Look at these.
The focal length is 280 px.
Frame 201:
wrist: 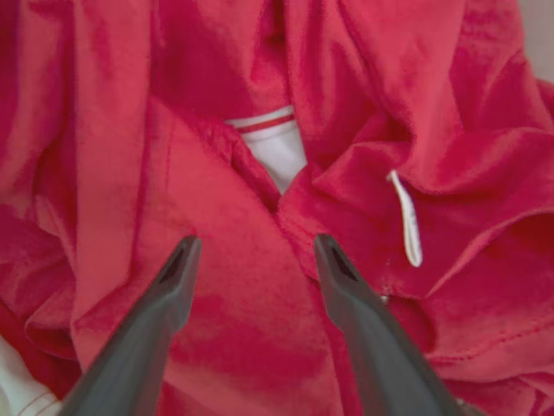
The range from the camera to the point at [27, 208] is 4.6 in.
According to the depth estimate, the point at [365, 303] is 2.8 in from the camera.
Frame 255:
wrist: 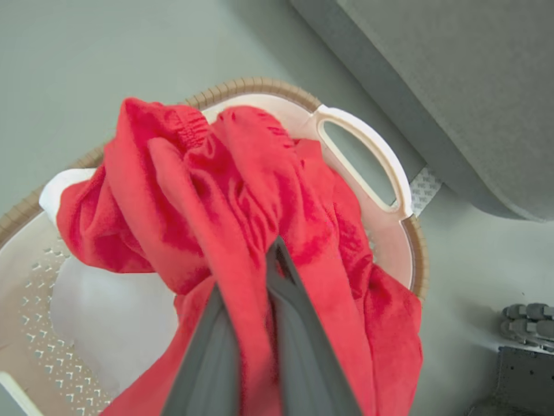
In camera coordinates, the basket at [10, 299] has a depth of 6.3 in.
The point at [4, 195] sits 10.8 in from the camera.
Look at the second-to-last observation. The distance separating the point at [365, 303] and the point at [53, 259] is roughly 5.5 in.
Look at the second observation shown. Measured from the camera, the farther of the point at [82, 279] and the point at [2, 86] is the point at [2, 86].
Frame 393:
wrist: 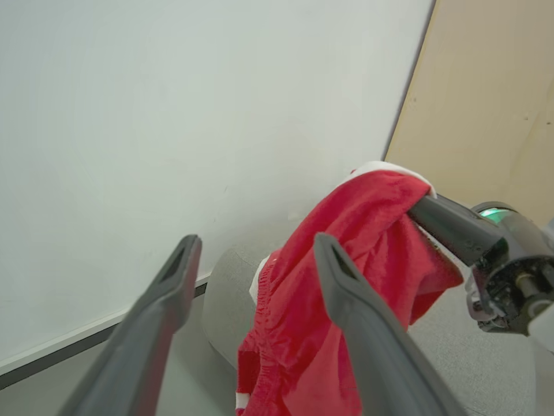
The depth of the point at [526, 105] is 44.7 in.
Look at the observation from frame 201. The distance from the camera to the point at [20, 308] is 4.8 in.
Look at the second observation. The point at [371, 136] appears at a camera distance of 8.6 in.
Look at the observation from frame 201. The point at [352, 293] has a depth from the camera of 2.9 in.
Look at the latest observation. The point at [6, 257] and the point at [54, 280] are 4.0 in apart.
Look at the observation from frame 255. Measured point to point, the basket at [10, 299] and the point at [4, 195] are 7.3 in apart.
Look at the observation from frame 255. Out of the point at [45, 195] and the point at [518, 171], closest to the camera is the point at [45, 195].
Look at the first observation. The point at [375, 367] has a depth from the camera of 2.4 in.
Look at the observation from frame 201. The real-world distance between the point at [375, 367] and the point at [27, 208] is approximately 6.0 in.
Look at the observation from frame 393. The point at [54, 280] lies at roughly 20.1 in from the camera.
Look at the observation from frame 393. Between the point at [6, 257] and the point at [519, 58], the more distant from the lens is the point at [519, 58].
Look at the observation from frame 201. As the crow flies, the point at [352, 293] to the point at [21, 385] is 5.8 in.
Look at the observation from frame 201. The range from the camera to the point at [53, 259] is 4.9 in.
